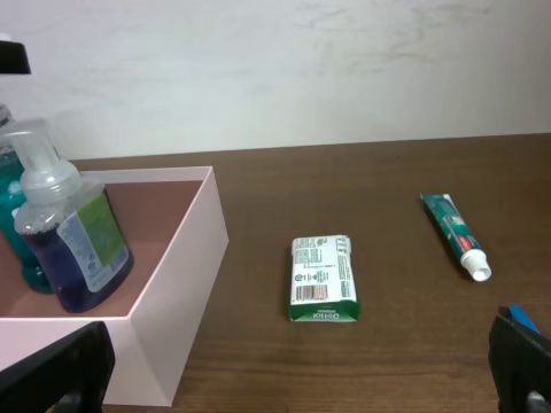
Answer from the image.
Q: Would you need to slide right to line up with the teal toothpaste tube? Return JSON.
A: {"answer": true}
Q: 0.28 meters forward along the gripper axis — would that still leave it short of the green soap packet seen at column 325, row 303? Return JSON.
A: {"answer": false}
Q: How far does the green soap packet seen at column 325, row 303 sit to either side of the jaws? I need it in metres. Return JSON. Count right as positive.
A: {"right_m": 0.026}
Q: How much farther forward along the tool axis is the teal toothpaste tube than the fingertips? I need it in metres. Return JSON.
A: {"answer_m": 0.230}
